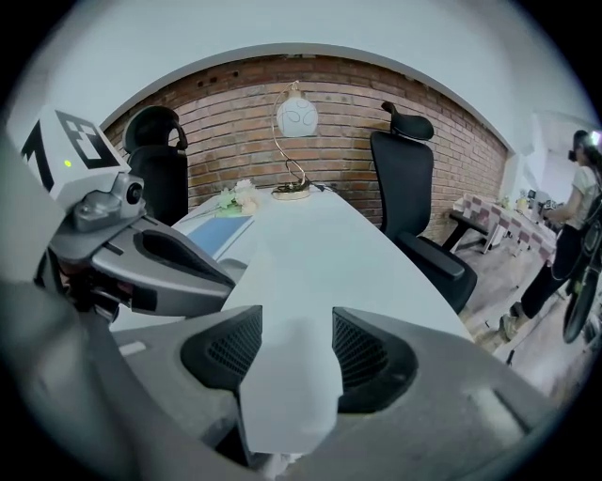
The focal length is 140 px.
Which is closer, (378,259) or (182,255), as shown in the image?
(182,255)

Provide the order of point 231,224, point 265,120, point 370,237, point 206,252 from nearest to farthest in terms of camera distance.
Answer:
point 206,252
point 370,237
point 231,224
point 265,120

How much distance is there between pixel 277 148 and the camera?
25.50 inches

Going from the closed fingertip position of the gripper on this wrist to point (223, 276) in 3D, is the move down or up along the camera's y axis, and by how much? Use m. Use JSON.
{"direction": "up", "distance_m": 0.020}

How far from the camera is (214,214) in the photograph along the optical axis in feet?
1.362

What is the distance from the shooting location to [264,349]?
0.113 metres

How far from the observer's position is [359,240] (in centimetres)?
25.6

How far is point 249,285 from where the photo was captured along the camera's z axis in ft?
0.602

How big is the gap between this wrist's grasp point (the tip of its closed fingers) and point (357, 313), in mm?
53

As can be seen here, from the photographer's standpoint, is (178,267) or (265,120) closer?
(178,267)

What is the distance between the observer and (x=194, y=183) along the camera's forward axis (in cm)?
69.0

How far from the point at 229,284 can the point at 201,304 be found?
0.099ft

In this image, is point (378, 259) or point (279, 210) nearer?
point (378, 259)

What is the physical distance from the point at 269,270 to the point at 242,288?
0.048m

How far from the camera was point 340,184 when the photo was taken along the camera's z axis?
2.499 ft

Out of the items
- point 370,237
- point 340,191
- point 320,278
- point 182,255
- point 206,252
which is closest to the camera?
point 182,255

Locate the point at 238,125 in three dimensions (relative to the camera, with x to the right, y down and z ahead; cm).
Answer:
(-29.3, -56.3, 56.7)

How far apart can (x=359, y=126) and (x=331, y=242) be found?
74.0cm

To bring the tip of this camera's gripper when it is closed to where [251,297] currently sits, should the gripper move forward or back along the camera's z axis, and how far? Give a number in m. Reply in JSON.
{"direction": "forward", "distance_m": 0.060}

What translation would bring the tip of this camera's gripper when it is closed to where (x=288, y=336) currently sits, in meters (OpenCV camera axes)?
(-0.002, 0.044, 0.018)

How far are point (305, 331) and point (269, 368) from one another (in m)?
0.049

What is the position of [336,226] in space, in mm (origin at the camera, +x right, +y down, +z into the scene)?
(85, -26, 307)

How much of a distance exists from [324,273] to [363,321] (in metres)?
0.132

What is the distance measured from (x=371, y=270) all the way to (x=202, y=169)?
894 mm

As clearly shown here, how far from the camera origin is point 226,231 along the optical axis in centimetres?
30.5

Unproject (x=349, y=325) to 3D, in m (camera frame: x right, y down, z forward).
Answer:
(0.028, 0.048, 0.068)

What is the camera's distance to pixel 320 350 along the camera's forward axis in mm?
110
